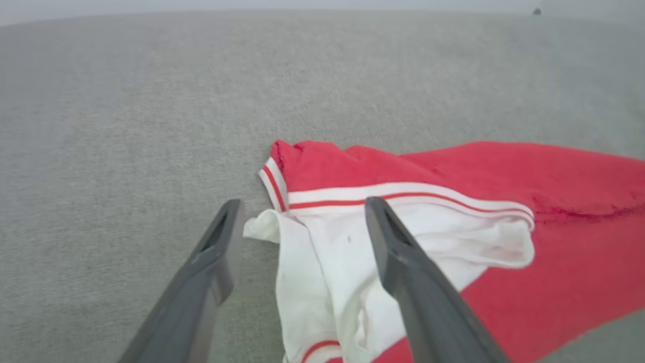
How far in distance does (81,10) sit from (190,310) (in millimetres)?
570

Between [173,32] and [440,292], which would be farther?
[173,32]

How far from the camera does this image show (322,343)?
0.17 meters

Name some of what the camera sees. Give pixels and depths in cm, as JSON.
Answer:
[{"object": "garment", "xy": [532, 282], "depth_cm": 22.2}]

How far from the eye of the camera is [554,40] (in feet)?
1.35

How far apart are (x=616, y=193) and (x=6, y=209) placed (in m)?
0.46

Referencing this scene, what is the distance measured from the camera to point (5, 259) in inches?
7.13

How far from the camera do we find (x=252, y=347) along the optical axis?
0.598ft

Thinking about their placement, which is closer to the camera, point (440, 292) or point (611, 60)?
point (440, 292)

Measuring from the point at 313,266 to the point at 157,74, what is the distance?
23.2cm

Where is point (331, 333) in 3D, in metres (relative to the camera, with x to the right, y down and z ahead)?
(0.005, 0.085, 0.176)

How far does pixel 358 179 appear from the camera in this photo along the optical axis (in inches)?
8.57

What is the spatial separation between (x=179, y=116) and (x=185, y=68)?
0.206 feet

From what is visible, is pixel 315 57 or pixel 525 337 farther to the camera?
pixel 315 57

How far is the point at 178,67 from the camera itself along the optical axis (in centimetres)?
28.1

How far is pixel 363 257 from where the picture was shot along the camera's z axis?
0.589 ft

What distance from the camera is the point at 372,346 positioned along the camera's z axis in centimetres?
16.7

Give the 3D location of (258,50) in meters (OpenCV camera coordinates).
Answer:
(-0.067, -0.138, 0.309)
